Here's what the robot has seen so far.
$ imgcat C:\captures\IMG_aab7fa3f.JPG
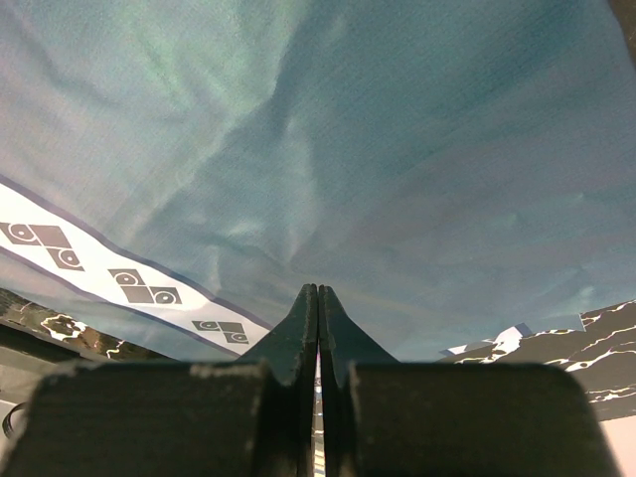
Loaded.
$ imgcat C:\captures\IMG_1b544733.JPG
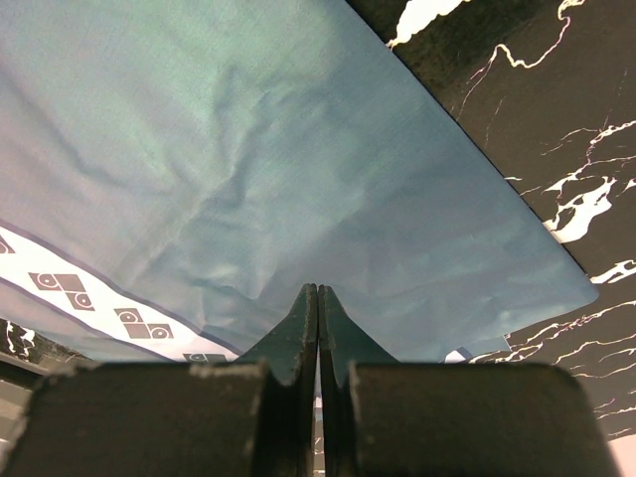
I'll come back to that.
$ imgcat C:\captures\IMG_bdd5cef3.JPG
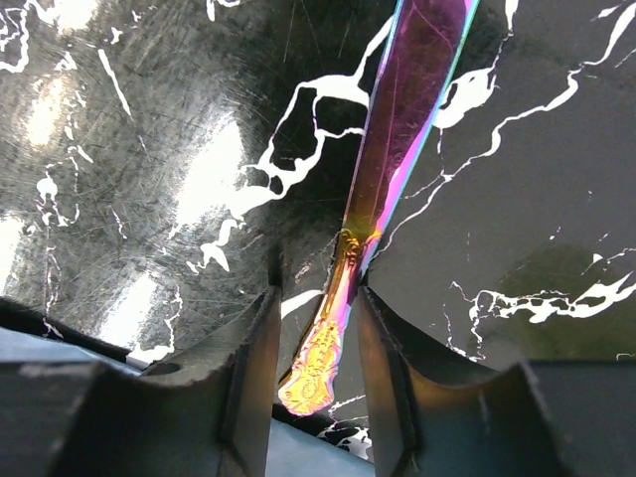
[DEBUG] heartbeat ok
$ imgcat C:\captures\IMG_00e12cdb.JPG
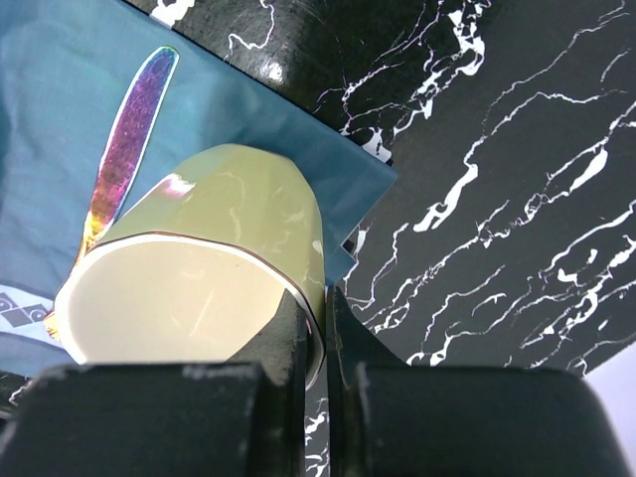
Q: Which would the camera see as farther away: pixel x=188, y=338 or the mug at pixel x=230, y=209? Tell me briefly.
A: I'd go with pixel x=188, y=338.
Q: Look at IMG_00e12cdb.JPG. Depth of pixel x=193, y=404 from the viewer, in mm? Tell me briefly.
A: Close to 34 millimetres.
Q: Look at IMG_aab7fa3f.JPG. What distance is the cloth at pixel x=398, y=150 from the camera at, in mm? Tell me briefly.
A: It's about 143 millimetres away.
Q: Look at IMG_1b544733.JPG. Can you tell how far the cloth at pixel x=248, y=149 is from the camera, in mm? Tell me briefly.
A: It's about 174 millimetres away.
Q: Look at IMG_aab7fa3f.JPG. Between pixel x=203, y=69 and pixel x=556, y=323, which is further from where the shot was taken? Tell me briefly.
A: Pixel x=556, y=323 is deeper.
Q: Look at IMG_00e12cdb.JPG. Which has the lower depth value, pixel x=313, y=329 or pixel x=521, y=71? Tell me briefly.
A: Pretty sure it's pixel x=313, y=329.
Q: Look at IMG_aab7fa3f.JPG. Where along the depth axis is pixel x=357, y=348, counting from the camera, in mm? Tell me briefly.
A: I'd say 87 millimetres.
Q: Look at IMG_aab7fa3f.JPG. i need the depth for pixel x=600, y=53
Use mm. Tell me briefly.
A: The depth is 115 millimetres.
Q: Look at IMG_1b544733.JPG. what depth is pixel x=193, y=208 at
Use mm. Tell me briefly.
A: The camera is 197 millimetres from pixel x=193, y=208.
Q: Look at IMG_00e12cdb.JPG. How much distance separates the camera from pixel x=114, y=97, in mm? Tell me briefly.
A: Roughly 200 millimetres.
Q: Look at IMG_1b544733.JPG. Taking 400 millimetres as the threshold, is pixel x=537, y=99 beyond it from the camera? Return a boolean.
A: False
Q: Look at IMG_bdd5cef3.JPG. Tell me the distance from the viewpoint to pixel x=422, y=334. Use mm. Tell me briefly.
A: Maybe 96 millimetres.
